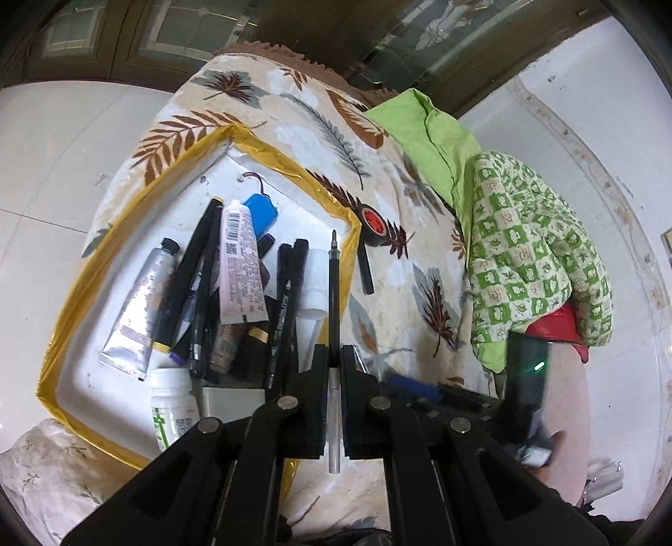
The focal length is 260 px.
<question>When you look at this photo, can you tell me which of the two, the surface at (498,192) or the surface at (402,412), is positioned farther away from the camera that took it?
[A] the surface at (402,412)
[B] the surface at (498,192)</question>
<answer>[B] the surface at (498,192)</answer>
<question>what is distance of the surface at (279,188) to the camera
[A] 55.8 cm
[B] 13.4 cm
[C] 27.4 cm</question>
<answer>[C] 27.4 cm</answer>
<question>Is the surface at (322,382) farther from the camera than the surface at (506,437), or is it the other way around?
[A] the surface at (506,437)
[B] the surface at (322,382)</question>
<answer>[A] the surface at (506,437)</answer>
